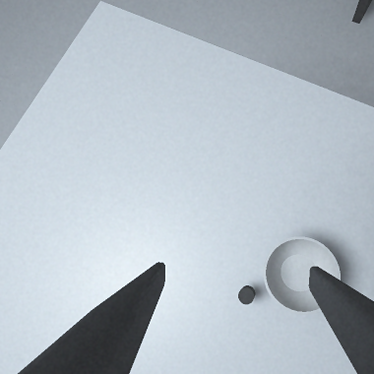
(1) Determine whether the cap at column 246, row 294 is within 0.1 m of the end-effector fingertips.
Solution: no
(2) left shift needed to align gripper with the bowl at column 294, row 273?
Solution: no
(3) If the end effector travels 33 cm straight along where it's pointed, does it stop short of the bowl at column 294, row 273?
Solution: no
